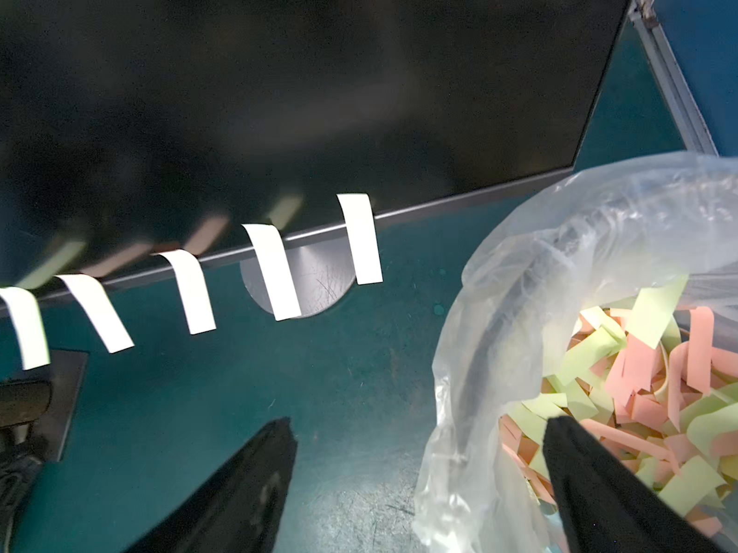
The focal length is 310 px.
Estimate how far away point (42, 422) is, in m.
0.480
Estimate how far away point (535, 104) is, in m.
0.162
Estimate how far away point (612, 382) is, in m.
0.260
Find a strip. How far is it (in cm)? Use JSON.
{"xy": [84, 286], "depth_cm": 26.1}
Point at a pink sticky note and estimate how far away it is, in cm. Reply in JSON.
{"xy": [702, 316], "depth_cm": 24.4}
